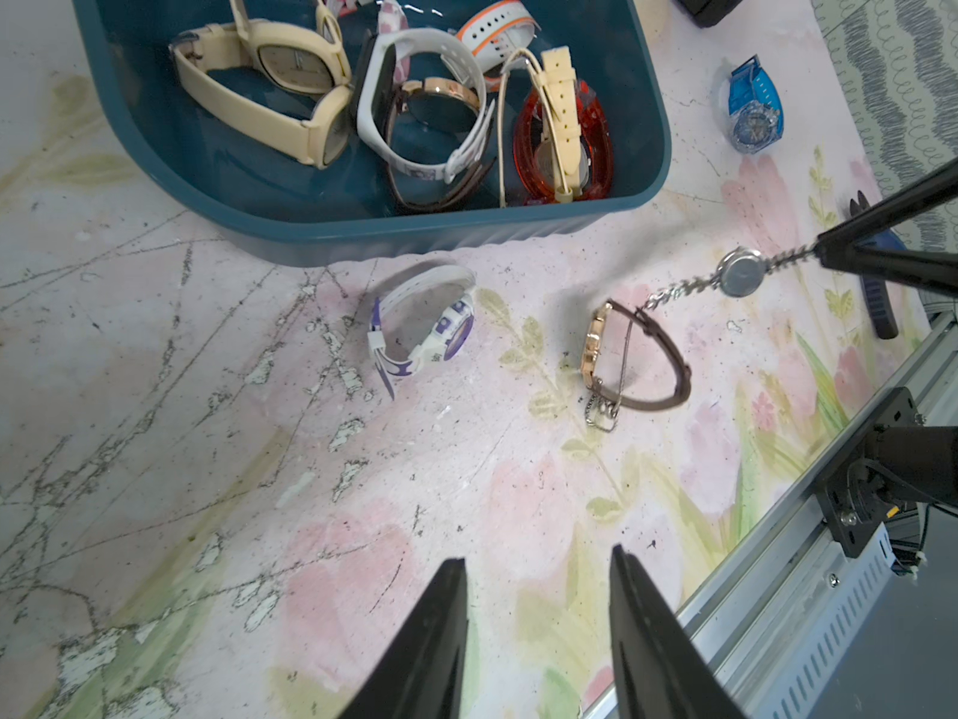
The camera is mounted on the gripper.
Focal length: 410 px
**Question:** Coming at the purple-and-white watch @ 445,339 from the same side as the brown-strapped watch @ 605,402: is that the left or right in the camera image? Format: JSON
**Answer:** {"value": "right"}

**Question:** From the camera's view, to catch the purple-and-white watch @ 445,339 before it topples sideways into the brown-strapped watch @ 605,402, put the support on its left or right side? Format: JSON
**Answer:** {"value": "right"}

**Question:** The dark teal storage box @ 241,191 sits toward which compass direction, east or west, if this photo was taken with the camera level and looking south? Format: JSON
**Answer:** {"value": "east"}

